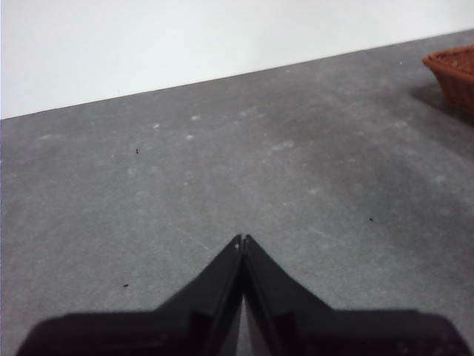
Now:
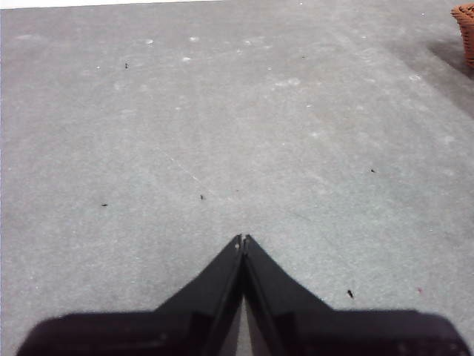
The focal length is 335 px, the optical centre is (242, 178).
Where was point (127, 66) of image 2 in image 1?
[137, 151]
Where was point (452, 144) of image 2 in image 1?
[444, 183]
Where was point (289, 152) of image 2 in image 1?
[290, 211]
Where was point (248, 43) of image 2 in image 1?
[244, 114]
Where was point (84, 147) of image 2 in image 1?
[104, 232]
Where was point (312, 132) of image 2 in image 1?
[310, 189]
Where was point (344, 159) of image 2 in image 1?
[343, 212]
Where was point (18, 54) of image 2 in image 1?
[40, 153]
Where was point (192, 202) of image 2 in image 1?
hidden
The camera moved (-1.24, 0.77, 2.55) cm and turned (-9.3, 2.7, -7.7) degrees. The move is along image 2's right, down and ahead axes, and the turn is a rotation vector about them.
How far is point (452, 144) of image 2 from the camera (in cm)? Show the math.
Match in image 1: (444, 183)
Lens distortion: small
Corrected for the turn = (444, 183) rotated by (9.3, -2.7, 7.7) degrees = (425, 155)
Disparity in x = 425 − 452 = -27 px
Pixels from centre = 425 − 242 = 183 px
Depth = (focal length × move right − pixels from centre × move ahead) / disparity = (335 × (-1.24) − 183 × 2.55) / (-27) = (-415.4 − 466.65) / (-27) = -882.05 / (-27) = 32.7 cm
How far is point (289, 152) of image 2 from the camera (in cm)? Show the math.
Match in image 1: (290, 211)
Lens distortion: small
Corrected for the turn = (290, 211) rotated by (9.3, -2.7, 7.7) degrees = (273, 162)
Disparity in x = 273 − 289 = -16 px
Pixels from centre = 273 − 242 = 31 px
Depth = (focal length × move right − pixels from centre × move ahead) / disparity = (335 × (-1.24) − 31 × 2.55) / (-16) = (-415.4 − 79.05) / (-16) = -494.45 / (-16) = 30.9 cm
